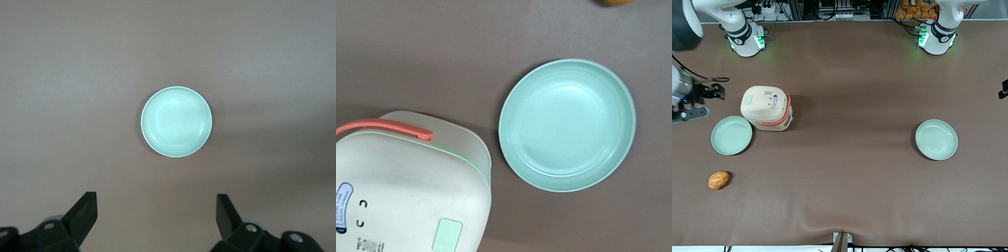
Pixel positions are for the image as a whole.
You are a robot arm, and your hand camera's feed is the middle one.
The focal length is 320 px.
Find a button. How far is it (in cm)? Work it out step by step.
Location: (449, 237)
Edge pixels: (436, 233), (458, 239)
Size in pixels = √((458 - 436)² + (239 - 233)²) = 23 px
True size ≈ 2.5 cm
Distance = focal length · true size / size in pixels = 320 · 2.5 / 23 = 34.8 cm
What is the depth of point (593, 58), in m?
0.453
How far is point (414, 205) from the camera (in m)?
0.336
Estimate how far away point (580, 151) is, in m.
0.500
